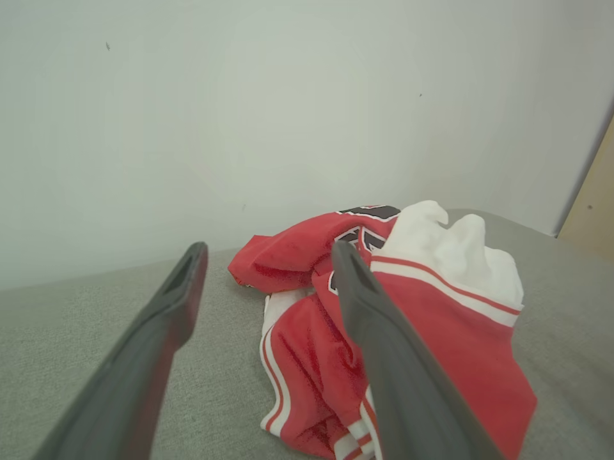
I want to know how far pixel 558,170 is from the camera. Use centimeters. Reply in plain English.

Pixel 558,170 appears at a camera distance of 109.5cm.

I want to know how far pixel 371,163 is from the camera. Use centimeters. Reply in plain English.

Pixel 371,163 appears at a camera distance of 68.5cm.

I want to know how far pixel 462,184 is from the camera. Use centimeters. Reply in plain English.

Pixel 462,184 appears at a camera distance of 86.4cm.

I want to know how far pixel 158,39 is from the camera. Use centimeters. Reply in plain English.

Pixel 158,39 appears at a camera distance of 40.9cm.

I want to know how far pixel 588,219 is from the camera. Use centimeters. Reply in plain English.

Pixel 588,219 appears at a camera distance of 116.7cm.

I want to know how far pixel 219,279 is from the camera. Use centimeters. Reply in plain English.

Pixel 219,279 appears at a camera distance of 33.9cm.

